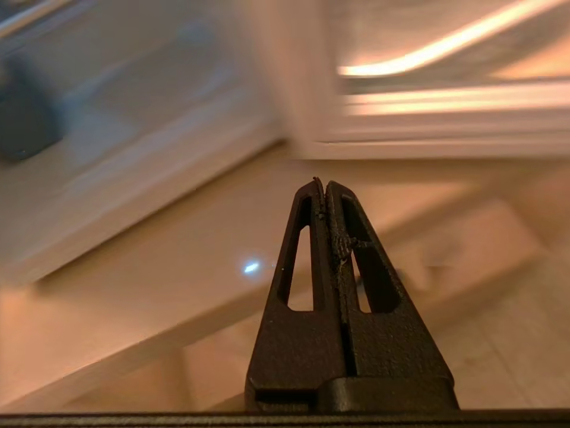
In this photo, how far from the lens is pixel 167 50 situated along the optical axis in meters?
0.504

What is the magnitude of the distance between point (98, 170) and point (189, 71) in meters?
0.159

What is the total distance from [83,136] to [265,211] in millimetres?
237

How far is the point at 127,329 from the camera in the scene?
1.280 ft

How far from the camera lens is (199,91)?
452mm

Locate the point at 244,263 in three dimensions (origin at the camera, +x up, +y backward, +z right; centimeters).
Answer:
(-5.0, -39.5, -4.2)

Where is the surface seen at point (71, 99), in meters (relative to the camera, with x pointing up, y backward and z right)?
(0.146, -0.500, -0.273)

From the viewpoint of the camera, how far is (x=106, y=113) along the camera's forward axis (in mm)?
471

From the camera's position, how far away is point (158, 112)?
0.451 m

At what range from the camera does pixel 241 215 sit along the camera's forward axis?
0.422 metres

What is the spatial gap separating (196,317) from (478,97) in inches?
13.12

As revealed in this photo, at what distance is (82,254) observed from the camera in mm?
443

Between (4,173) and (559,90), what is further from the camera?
(4,173)

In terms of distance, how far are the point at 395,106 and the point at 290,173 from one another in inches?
5.29

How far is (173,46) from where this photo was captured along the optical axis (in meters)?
0.505

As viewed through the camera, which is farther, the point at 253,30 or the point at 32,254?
the point at 32,254

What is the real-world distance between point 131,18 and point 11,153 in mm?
218

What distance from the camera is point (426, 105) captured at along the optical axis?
35.0cm

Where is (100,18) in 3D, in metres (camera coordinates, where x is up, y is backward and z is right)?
(0.238, -0.475, -0.225)

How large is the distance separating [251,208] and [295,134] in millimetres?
97

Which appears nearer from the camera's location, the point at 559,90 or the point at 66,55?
the point at 559,90
